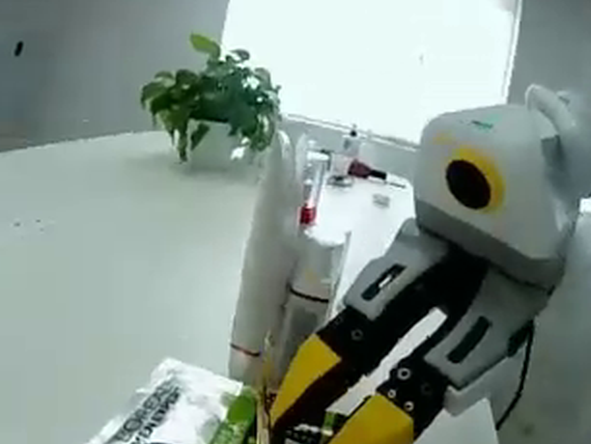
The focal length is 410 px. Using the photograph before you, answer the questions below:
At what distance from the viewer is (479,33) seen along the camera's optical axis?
2205 millimetres

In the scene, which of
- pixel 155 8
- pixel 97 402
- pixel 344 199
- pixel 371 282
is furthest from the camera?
pixel 155 8

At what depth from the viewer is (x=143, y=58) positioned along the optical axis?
2531mm

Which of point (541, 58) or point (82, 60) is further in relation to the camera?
point (82, 60)

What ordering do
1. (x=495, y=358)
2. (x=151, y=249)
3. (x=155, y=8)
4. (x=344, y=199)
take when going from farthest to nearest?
(x=155, y=8), (x=344, y=199), (x=151, y=249), (x=495, y=358)

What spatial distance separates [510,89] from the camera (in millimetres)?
2200

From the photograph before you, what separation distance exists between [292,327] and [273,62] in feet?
8.043

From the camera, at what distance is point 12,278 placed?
347 millimetres

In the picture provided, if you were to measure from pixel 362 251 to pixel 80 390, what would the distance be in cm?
50.5

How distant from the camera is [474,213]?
164 millimetres

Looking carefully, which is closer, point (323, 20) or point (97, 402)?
point (97, 402)

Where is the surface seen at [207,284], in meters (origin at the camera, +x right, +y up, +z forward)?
(-0.094, -0.066, 0.428)

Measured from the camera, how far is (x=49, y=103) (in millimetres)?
2681

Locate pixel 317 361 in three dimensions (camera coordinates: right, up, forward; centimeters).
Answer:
(1.0, -6.0, 16.9)

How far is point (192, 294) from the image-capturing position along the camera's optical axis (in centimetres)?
40.2

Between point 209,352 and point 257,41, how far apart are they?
2487mm

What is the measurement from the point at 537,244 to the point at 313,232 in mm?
152

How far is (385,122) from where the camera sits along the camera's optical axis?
2.434 meters

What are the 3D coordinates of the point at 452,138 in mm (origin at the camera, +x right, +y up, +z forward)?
(64, 36, 158)

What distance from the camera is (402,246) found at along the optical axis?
203 millimetres

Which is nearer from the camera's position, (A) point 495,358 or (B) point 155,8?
(A) point 495,358

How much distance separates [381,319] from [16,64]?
363.6 centimetres

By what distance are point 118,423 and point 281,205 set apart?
0.546ft
